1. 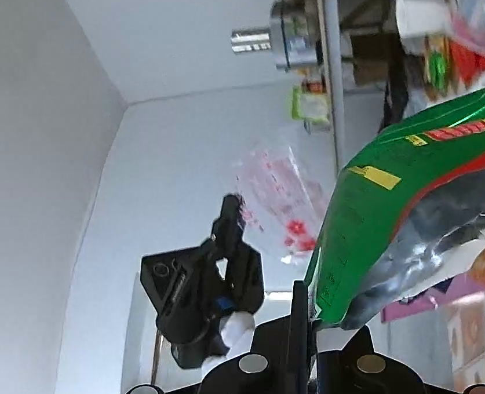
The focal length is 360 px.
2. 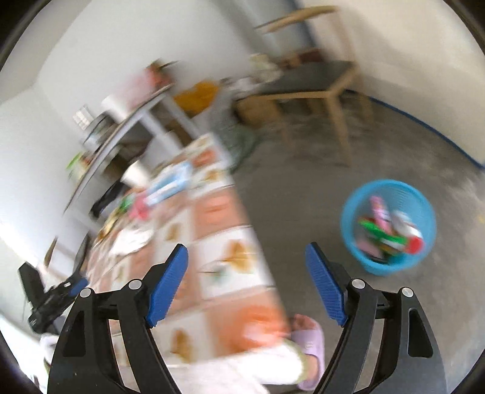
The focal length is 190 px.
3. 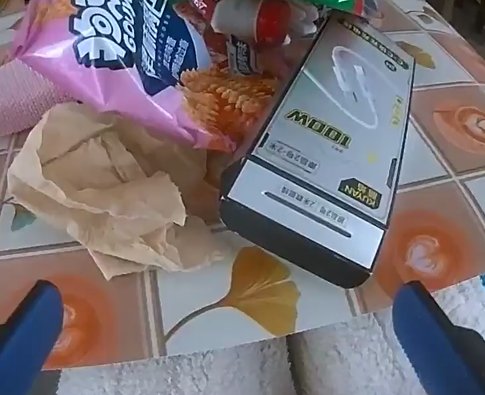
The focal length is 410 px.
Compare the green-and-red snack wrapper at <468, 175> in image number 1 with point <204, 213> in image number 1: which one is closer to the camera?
The green-and-red snack wrapper at <468, 175> in image number 1
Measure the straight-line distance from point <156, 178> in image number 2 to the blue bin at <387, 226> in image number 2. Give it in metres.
0.60 m
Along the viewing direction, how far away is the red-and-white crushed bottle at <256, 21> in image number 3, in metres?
0.27 m
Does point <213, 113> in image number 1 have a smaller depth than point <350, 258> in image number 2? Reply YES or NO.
NO
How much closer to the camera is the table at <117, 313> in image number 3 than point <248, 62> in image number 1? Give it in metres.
2.42 m
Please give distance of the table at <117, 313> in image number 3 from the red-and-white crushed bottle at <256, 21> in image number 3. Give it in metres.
0.21 m
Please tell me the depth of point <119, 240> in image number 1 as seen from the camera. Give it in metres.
2.37 m
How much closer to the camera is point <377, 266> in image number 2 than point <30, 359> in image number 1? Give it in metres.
1.49 m
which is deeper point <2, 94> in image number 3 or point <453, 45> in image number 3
Point <453, 45> in image number 3
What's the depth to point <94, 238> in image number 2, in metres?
1.17 m
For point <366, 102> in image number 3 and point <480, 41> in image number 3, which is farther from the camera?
Point <480, 41> in image number 3
